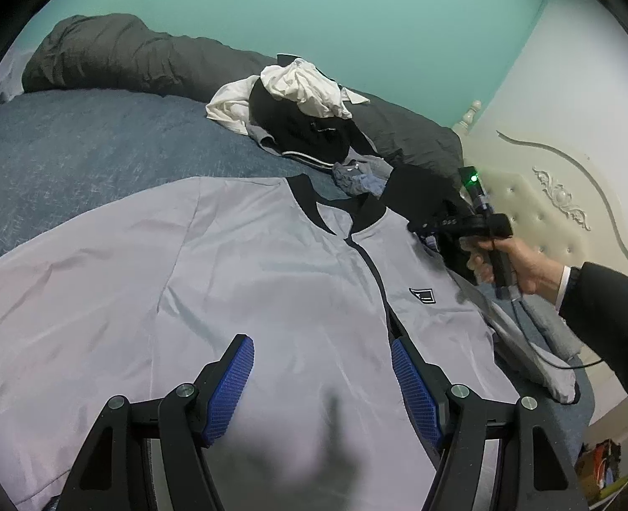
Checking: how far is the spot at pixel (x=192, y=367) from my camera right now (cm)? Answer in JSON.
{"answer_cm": 12.5}

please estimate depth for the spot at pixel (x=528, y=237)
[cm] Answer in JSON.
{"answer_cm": 80.5}

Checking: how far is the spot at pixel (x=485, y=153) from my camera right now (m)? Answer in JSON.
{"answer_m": 1.012}

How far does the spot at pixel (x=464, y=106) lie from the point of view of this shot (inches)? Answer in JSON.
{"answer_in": 41.6}

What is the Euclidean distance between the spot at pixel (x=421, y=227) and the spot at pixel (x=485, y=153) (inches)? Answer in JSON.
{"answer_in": 41.4}

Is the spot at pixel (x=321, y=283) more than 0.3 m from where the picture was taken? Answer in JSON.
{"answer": false}

